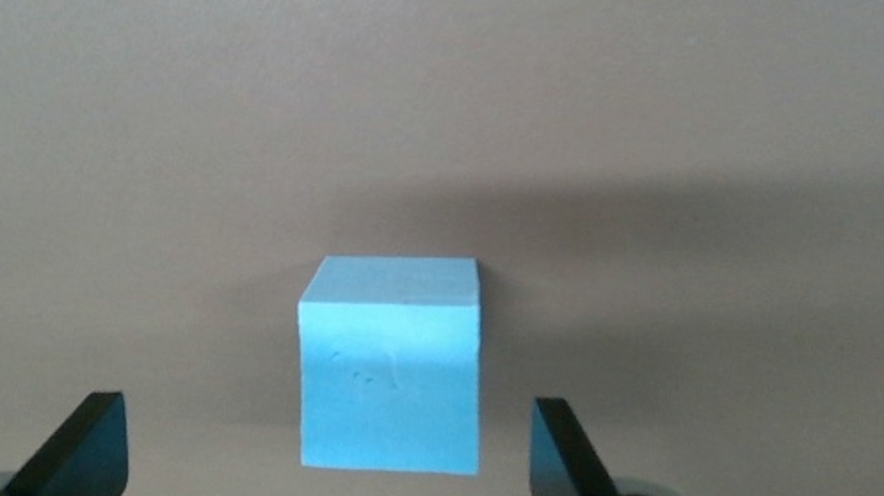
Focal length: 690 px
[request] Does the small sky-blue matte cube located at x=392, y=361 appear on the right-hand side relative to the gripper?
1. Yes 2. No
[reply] 1. Yes
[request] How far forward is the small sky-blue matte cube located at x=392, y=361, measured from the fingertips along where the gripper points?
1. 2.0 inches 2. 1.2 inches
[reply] 1. 2.0 inches
